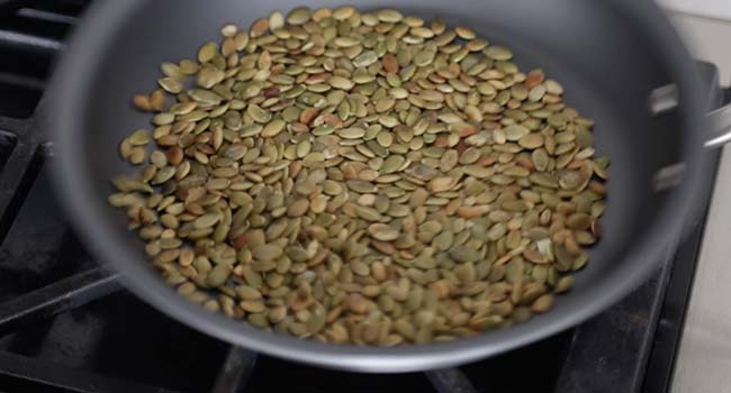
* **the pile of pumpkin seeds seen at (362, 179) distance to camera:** 67.0 cm.
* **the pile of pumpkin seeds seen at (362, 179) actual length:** 19.5 cm.
